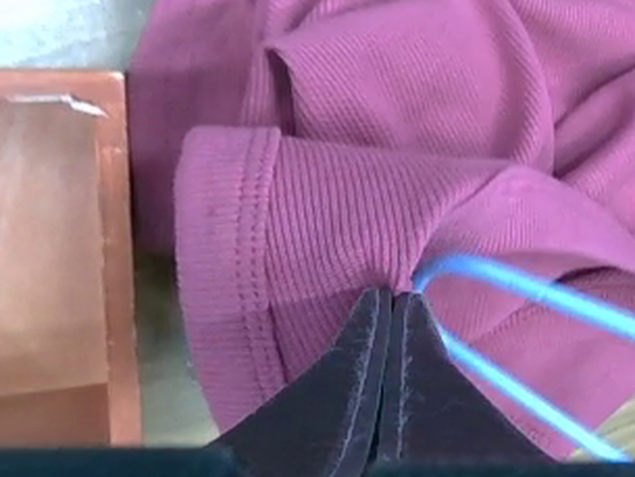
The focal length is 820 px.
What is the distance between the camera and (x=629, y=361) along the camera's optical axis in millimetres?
269

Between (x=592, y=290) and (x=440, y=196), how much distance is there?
0.104 meters

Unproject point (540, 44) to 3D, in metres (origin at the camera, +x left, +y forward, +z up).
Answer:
(-0.067, 0.236, 0.058)

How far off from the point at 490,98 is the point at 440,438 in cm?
15.6

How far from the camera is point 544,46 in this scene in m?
0.236

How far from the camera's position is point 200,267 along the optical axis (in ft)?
0.536

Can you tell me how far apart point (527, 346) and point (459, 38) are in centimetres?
10.4

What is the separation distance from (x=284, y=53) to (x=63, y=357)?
105 mm

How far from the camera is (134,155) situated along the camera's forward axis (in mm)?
226

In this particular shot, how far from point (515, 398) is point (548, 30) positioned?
0.116m

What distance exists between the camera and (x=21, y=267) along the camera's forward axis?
23.0 cm

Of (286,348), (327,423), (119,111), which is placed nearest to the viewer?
(327,423)

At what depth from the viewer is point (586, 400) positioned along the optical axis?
26.8 centimetres

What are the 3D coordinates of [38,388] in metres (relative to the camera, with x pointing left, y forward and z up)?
(0.076, 0.237, -0.041)

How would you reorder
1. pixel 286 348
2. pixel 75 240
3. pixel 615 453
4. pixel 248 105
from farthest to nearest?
pixel 615 453, pixel 75 240, pixel 248 105, pixel 286 348

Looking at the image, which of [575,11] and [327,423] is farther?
[575,11]

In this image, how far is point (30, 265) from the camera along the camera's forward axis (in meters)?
0.230

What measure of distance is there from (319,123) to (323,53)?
0.059 feet

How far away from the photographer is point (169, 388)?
0.249 m

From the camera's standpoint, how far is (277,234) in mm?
160

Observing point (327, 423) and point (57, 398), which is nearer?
point (327, 423)

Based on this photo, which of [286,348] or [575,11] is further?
[575,11]

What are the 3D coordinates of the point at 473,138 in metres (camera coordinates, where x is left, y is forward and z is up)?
(-0.043, 0.222, 0.028)
